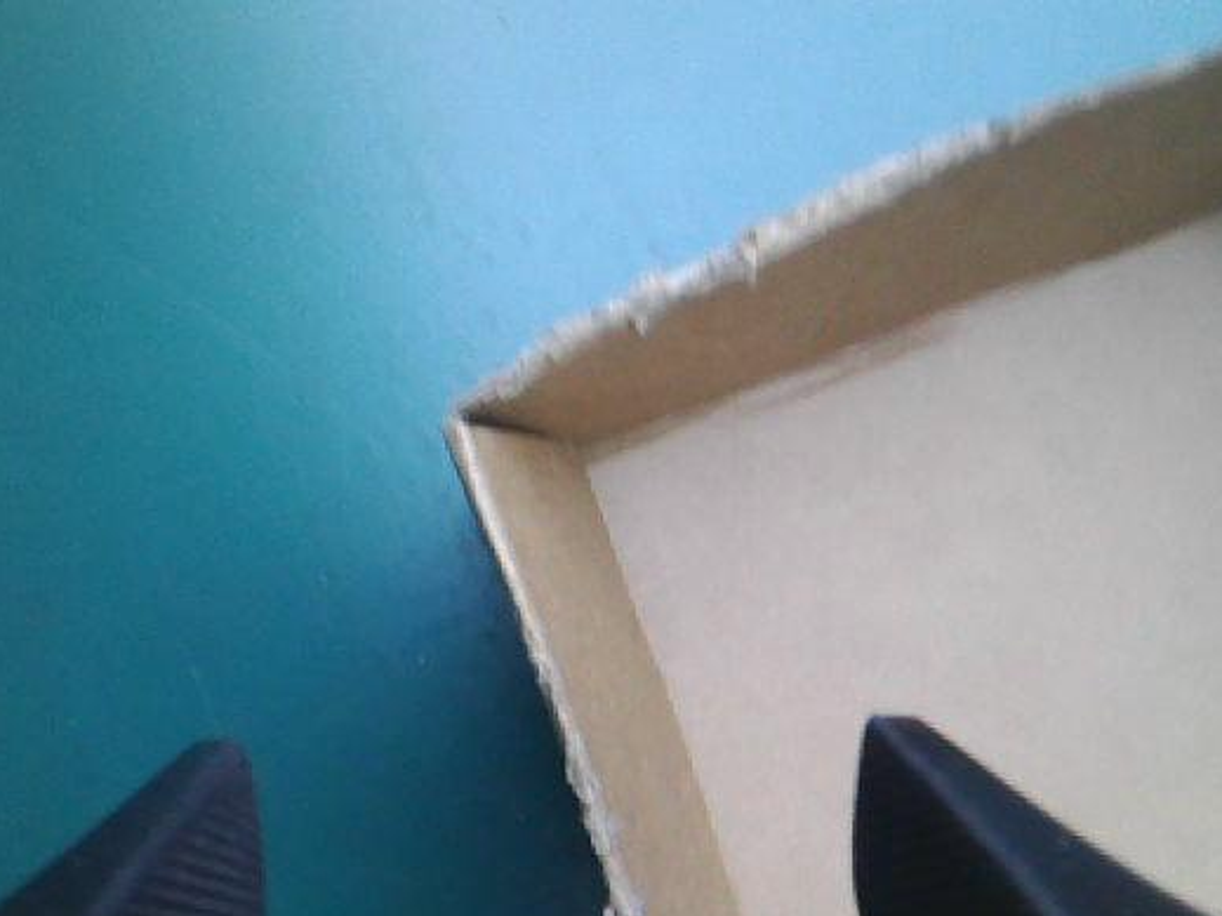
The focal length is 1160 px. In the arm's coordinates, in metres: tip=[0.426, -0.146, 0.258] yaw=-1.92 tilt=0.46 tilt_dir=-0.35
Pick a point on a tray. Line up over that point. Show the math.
Tray: at (975, 516)
Spot straight below the gripper: (557, 743)
Offset right in the picture ≈ 0.110 m
Offset up in the picture ≈ 0.044 m
Picture right, in the arm's axes = (cos(yaw), sin(yaw)) = (cos(-1.92), sin(-1.92)) = (-0.342, -0.940)
Picture up, in the arm's axes = (-sin(yaw), cos(yaw)) = (0.940, -0.342)
Move = offset right × picture right + offset up × picture up = 0.110 × (-0.342, -0.940) + 0.044 × (0.940, -0.342) = (0.004, -0.118) m
New position = tip + move = (0.426, -0.146) + (0.004, -0.118) = (0.430, -0.264) m
Length of the move = √(0.004² + (-0.118)²) = 0.118 m
Already lined up (within 0.02 m)? 0.118 ≥ 0.02, so no
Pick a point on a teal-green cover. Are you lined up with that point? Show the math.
Teal-green cover: at (81, 354)
Spot straight below the gripper: (557, 743)
Offset right in the picture ≈ -0.120 m
Offset up in the picture ≈ 0.094 m
Picture right, in the arm's axes = (cos(yaw), sin(yaw)) = (cos(-1.92), sin(-1.92)) = (-0.342, -0.940)
Picture up, in the arm's axes = (-sin(yaw), cos(yaw)) = (0.940, -0.342)
Move = offset right × picture right + offset up × picture up = -0.120 × (-0.342, -0.940) + 0.094 × (0.940, -0.342) = (0.129, 0.081) m
New position = tip + move = (0.426, -0.146) + (0.129, 0.081) = (0.555, -0.065) m
Length of the move = √(0.129² + 0.081²) = 0.152 m
Lined up (within 0.02 m)? 0.152 ≥ 0.02, so no
